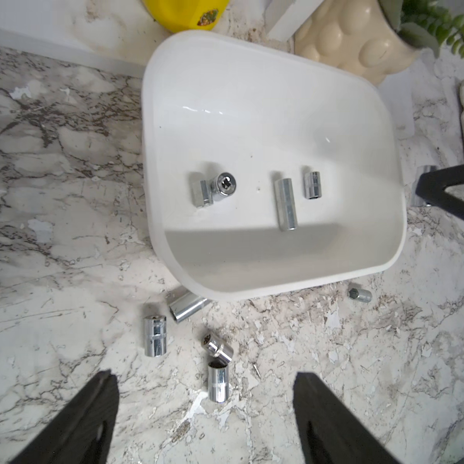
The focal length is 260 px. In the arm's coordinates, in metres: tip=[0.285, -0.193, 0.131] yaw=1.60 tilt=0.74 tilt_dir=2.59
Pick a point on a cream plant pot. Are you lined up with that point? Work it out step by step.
Cream plant pot: at (346, 37)
Where the gripper would land if it went straight down: (136, 325)
Error right in the image ≈ 0.156 m
Error up in the image ≈ 0.224 m
Image right, in the arm's axes = (cos(yaw), sin(yaw)) = (cos(1.60), sin(1.60)) = (-0.029, 1.000)
Image up, in the arm's axes = (-sin(yaw), cos(yaw)) = (-1.000, -0.029)
Move = error right · image right + error up · image up = 0.156 · (-0.029, 1.000) + 0.224 · (-1.000, -0.029) = (-0.229, 0.150) m
New position = tip + move = (0.285, -0.193) + (-0.229, 0.150) = (0.056, -0.043) m
Length of the move = √((-0.229)² + 0.150²) = 0.274 m
Lined up (within 0.02 m)? 0.274 ≥ 0.02, so no
